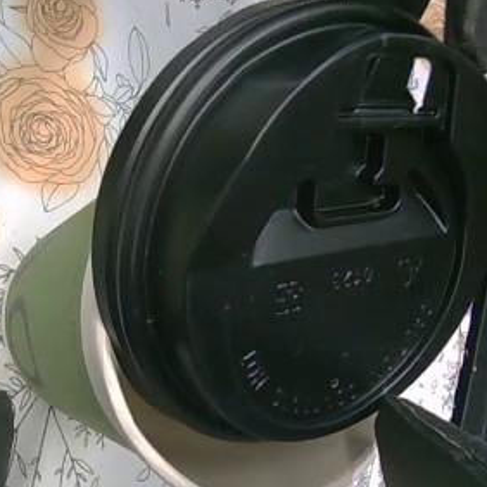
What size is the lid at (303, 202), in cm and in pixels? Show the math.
Real size ≈ 8.0 cm
Edge pixels: (192, 426), (398, 14)
Size in the image = √((398 - 192)² + (426 - 14)²) = 461 px
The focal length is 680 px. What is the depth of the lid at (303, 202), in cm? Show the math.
Depth = focal length × real size / size in the image = 680 × 8.0 / 461 = 11.8 cm
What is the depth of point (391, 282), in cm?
12.9
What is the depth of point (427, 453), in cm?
11.7
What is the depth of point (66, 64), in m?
0.236
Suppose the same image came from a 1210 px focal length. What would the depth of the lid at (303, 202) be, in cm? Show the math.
Depth = focal length × real size / size in the image = 1210 × 8.0 / 461 = 21.0 cm
